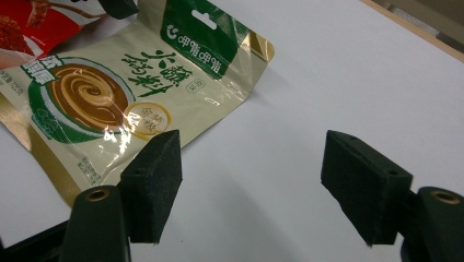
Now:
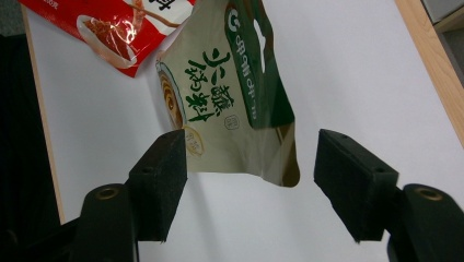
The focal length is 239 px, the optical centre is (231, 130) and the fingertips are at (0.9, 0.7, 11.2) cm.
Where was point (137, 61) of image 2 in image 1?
[43, 52]
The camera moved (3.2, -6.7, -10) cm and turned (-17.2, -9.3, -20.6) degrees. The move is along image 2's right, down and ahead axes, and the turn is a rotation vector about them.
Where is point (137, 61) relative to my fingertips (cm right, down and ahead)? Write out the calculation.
Match in image 1: (43, 52)
Lens distortion: small
Corrected for the turn = (43, 52) rotated by (17.2, 9.3, 20.6) degrees = (124, -88)
Parallax in y = -88 − 61 = -149 px
Pixels from centre = -88 − 130 = -218 px
Depth = (focal length × move down − pixels from centre × move ahead) / parallax = (239 × (-6.7) − (-218) × (-10)) / (-149) = (-1601.3 − 2180) / (-149) = -3781.3 / (-149) = 25.4 cm
Right of the camera = (x − centre x) × depth / focal length = (137 − 231) × 25.4 / 239 = -10.0 cm
Down from the camera = (y − centre y) × depth / focal length = (61 − 130) × 25.4 / 239 = -7.3 cm
From the fingertips = (right, down, depth) − fingertips = (-10.0, -7.3, 25.4) − (0.9, 0.7, 11.2) = (-10.9, -8.0, 14.2) cm
Between the fingers? no
